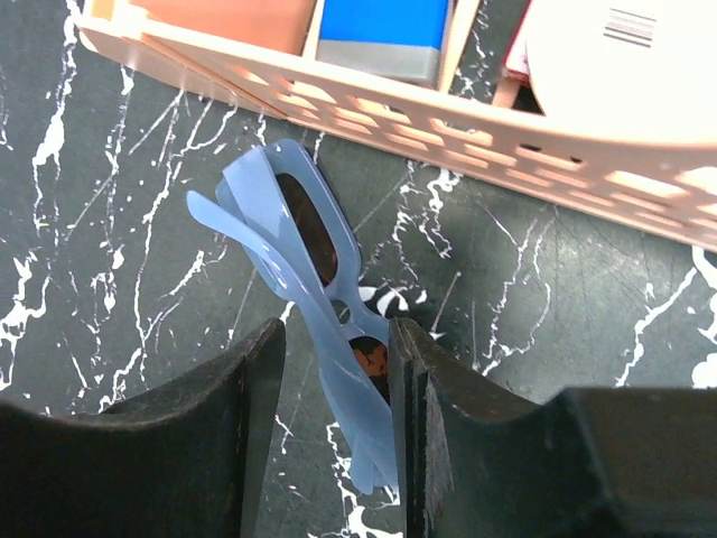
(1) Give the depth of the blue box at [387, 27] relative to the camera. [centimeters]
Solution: About 14.7 centimeters.
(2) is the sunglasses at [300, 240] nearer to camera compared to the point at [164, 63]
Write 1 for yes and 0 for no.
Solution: 0
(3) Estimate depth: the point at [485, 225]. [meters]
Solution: About 0.168 meters.
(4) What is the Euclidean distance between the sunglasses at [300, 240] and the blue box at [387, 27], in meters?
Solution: About 0.079 meters.
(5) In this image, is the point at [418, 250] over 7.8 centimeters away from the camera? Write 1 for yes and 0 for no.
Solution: 1
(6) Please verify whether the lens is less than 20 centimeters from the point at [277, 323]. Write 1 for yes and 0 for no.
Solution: 1
